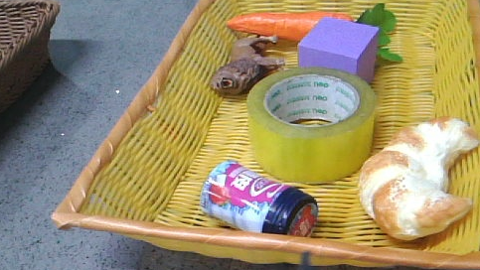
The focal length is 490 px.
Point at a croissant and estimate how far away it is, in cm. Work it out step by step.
Pixel: (413, 182)
Edges: (376, 221), (477, 135)
Span in pixels = sqrt((477 - 376)^2 + (221 - 135)^2) = 133 px
Real span: about 9.5 cm
Distance = focal length * real span / span in pixels = 490 * 9.5 / 133 = 35.0 cm
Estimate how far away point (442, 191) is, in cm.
33.3
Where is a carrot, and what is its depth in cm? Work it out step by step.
Pixel: (280, 22)
Edges: (290, 13), (290, 41)
Span in pixels = 41 - 13 = 28 px
Real span: about 3.0 cm
Distance = focal length * real span / span in pixels = 490 * 3.0 / 28 = 52.5 cm
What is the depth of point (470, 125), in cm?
38.0
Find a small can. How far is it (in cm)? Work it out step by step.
Pixel: (257, 201)
Edges: (205, 181), (313, 228)
Span in pixels = sqrt((313 - 205)^2 + (228 - 181)^2) = 118 px
Real span: about 8.7 cm
Distance = focal length * real span / span in pixels = 490 * 8.7 / 118 = 36.1 cm
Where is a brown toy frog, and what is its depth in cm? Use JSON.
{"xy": [240, 68], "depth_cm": 49.8}
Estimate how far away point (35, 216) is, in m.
0.427
